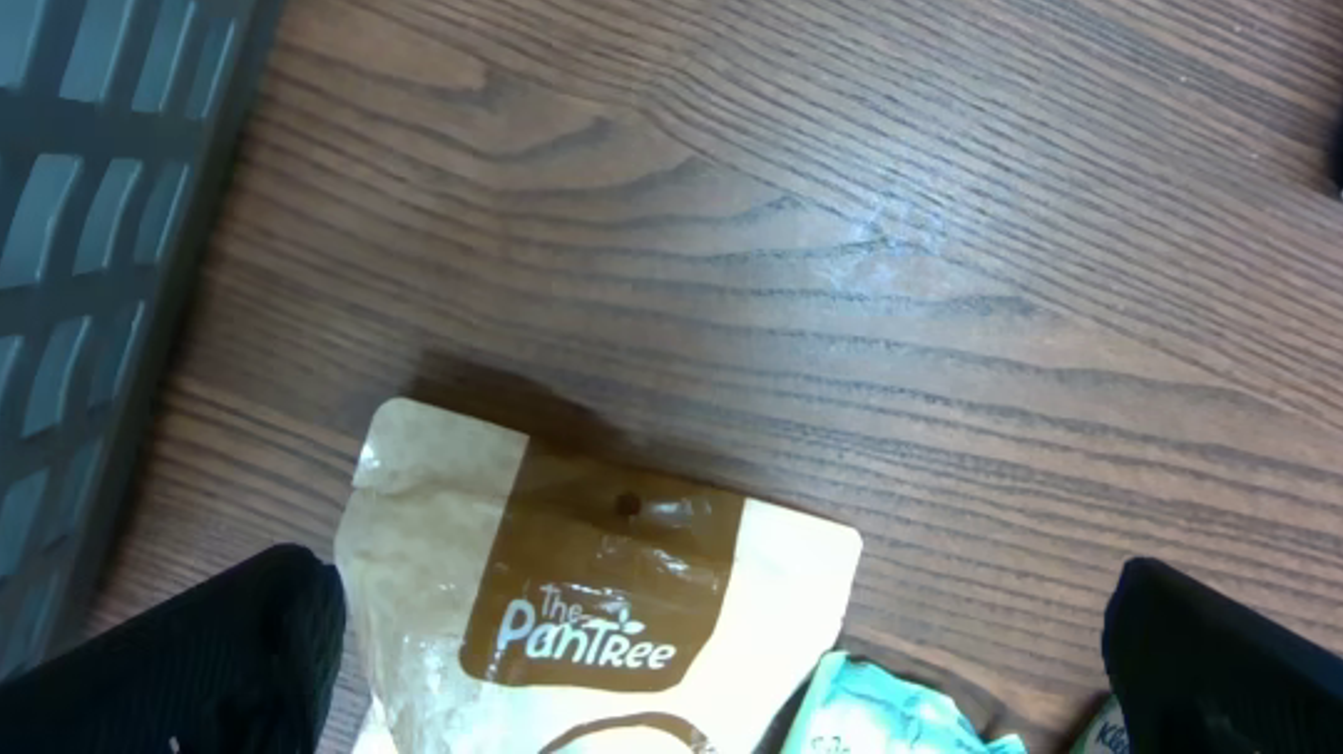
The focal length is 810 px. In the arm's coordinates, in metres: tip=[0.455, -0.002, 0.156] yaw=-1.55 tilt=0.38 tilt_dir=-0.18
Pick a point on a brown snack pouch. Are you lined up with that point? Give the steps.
Brown snack pouch: at (598, 603)
Where the gripper would land: (671, 373)
Offset right in the image ≈ -0.021 m
Offset up in the image ≈ -0.061 m
Image right, in the arm's axes = (cos(yaw), sin(yaw)) = (cos(-1.55), sin(-1.55)) = (0.021, -1.000)
Image up, in the arm's axes = (-sin(yaw), cos(yaw)) = (1.000, 0.021)
Move = offset right × image right + offset up × image up = -0.021 × (0.021, -1.000) + (-0.061) × (1.000, 0.021) = (-0.061, 0.020) m
Target = tip + move = (0.455, -0.002) + (-0.061, 0.020) = (0.394, 0.018) m
Distance to move = √((-0.061)² + 0.020²) = 0.064 m
Lined up (within 0.02 m)? 0.064 ≥ 0.02, so no
